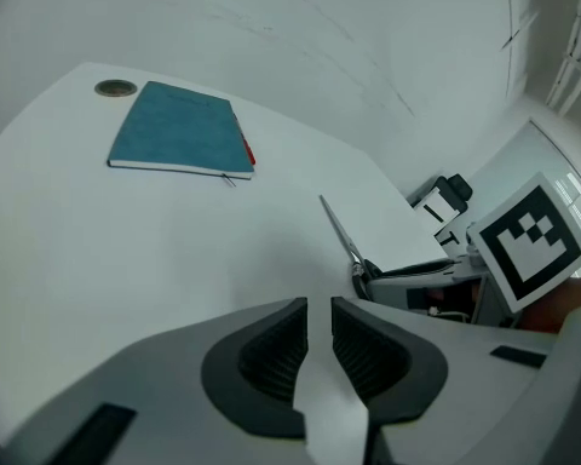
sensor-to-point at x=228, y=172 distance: 19.3 centimetres.
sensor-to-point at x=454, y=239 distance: 158.0 centimetres.
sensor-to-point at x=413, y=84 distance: 60.6 centimetres.
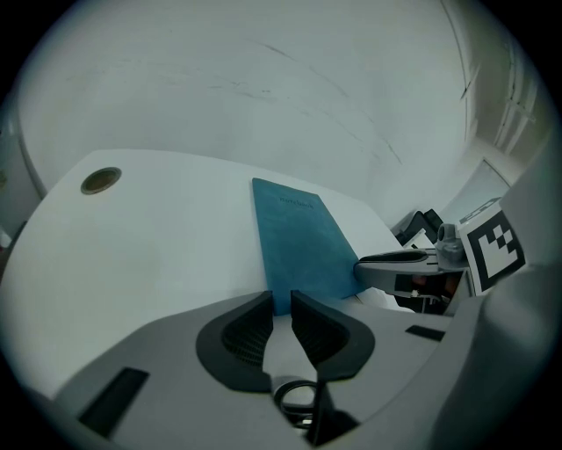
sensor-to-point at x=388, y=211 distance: 108.2 centimetres.
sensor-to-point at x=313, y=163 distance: 52.6 centimetres.
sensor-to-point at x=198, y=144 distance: 34.8 centimetres.
